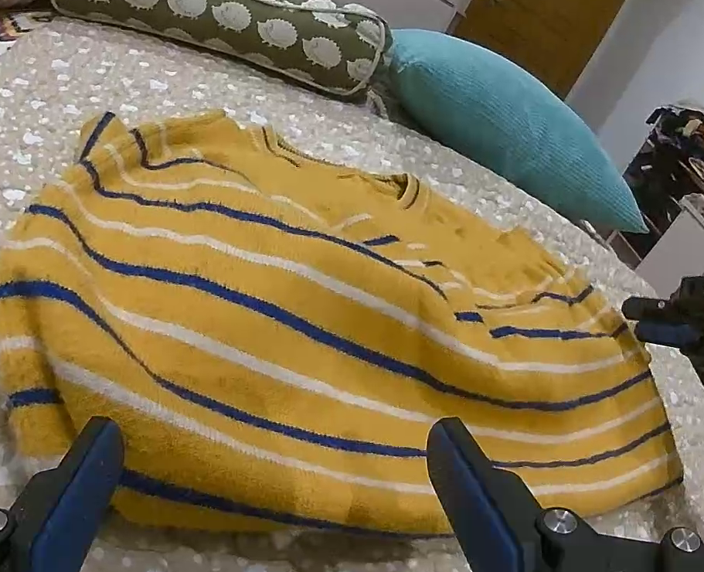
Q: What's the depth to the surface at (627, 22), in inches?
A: 98.3 in
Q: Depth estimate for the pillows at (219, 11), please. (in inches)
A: 16.9 in
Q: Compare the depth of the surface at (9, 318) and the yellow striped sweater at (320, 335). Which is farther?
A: the yellow striped sweater at (320, 335)
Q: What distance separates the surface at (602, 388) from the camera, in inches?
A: 10.7 in
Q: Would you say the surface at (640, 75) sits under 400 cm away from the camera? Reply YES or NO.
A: YES
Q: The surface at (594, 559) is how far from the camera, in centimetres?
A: 6.5 cm
